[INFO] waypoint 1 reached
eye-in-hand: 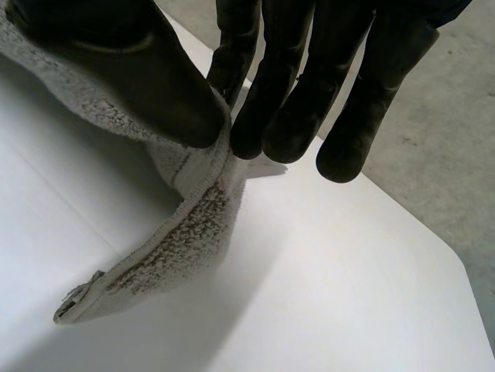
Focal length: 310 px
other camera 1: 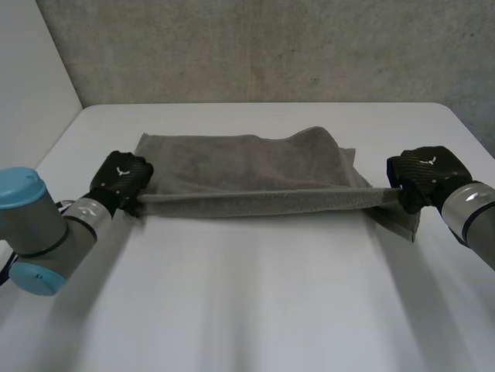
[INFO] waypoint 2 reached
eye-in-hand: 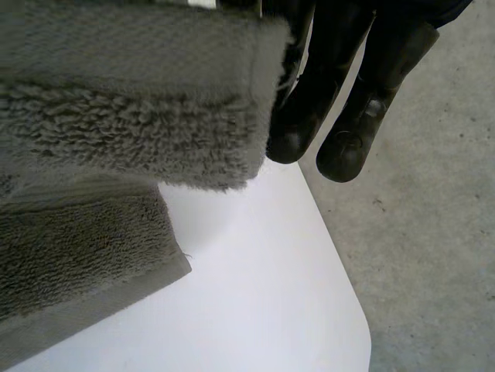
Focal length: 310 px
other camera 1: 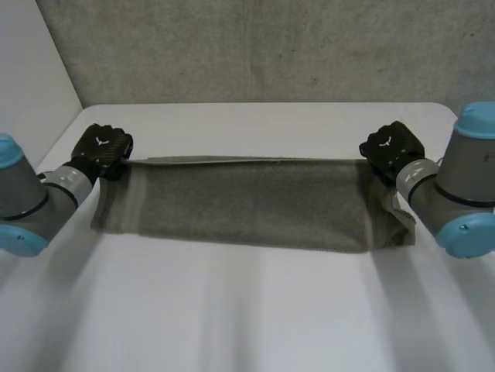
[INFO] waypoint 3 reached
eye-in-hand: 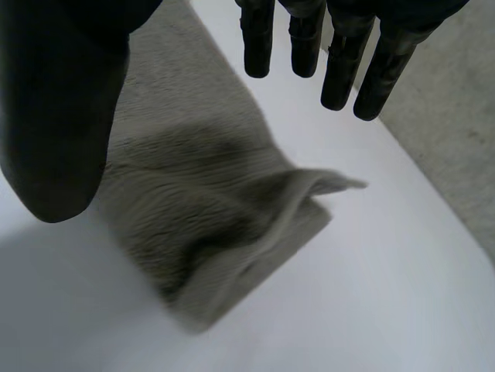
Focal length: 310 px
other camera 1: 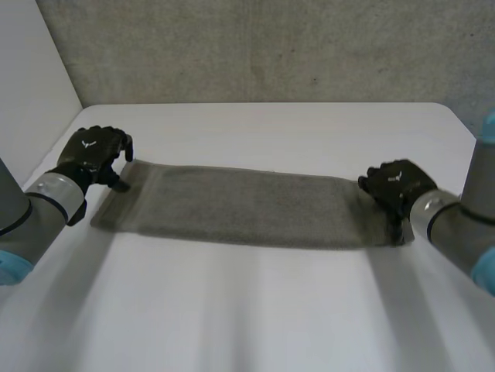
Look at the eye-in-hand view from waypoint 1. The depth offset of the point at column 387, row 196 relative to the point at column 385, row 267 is 20.1 centimetres.
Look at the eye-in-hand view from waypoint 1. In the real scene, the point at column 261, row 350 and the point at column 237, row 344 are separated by 2.3 centimetres, point to point.
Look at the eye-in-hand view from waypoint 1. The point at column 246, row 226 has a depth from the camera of 33.6 centimetres.
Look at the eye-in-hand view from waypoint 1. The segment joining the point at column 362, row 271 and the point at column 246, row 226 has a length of 17.1 centimetres.
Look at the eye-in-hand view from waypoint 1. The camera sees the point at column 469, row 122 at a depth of 54.5 centimetres.
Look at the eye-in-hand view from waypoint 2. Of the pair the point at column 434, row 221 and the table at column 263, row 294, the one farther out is the point at column 434, row 221.
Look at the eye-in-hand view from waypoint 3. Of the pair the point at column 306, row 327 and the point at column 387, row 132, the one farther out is the point at column 387, row 132.
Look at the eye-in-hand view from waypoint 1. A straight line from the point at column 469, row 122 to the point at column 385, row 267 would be 33.2 centimetres long.
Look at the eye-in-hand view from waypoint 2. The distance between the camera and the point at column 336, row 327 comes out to 46.4 centimetres.
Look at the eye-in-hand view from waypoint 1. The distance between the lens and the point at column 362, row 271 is 38.8 centimetres.
